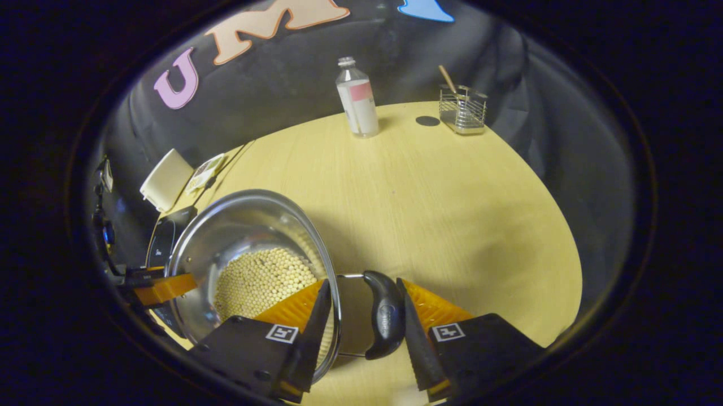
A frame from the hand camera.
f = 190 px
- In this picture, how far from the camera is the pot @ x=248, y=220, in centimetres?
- Close to 20 centimetres.
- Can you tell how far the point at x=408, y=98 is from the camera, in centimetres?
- The camera is 42 centimetres from the point at x=408, y=98.
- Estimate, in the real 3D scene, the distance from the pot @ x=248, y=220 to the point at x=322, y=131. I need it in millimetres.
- approx 316 millimetres
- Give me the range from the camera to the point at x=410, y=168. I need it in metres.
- About 0.27 metres.
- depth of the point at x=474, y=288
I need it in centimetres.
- Looks like 15 centimetres.
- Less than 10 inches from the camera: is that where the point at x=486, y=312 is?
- yes
